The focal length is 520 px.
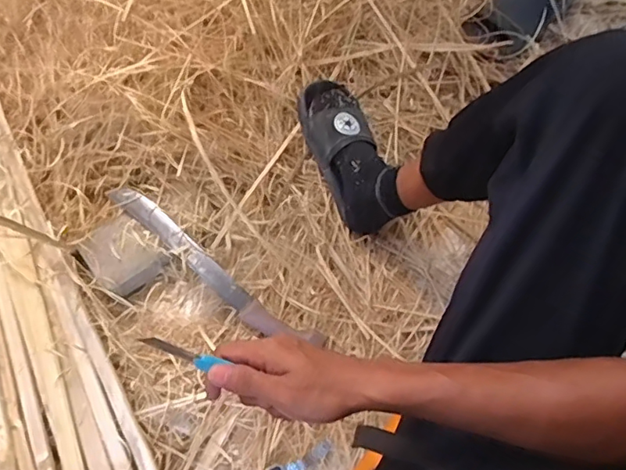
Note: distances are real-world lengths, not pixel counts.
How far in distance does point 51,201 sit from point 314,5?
54.1 cm

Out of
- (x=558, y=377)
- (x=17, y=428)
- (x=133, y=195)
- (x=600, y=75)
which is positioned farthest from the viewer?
(x=133, y=195)

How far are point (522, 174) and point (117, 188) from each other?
24.32 inches

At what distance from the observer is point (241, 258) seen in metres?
0.83

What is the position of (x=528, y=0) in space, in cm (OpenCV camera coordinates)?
(39.6, -43.0, 96.9)

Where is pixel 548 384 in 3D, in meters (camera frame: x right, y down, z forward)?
(0.175, 0.111, 0.393)

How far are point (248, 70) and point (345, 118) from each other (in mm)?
172

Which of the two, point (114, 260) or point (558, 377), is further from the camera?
point (114, 260)

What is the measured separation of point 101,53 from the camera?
834 mm

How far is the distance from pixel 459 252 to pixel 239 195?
381 mm

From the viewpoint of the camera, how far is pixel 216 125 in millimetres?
823

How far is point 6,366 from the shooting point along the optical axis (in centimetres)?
75.2

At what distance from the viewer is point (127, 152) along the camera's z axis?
2.810 ft

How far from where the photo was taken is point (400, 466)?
1.426 feet

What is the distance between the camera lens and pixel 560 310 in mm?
505

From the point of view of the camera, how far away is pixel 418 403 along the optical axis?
0.40m

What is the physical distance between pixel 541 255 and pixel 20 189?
753 millimetres

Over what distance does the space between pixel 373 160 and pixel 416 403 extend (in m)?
0.48

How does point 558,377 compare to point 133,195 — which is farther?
point 133,195

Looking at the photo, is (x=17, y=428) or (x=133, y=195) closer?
(x=17, y=428)

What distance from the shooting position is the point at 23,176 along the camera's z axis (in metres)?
0.82

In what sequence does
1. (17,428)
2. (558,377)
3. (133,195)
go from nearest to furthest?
1. (558,377)
2. (17,428)
3. (133,195)

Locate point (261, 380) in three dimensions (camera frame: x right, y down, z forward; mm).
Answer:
(-39, 110, 396)
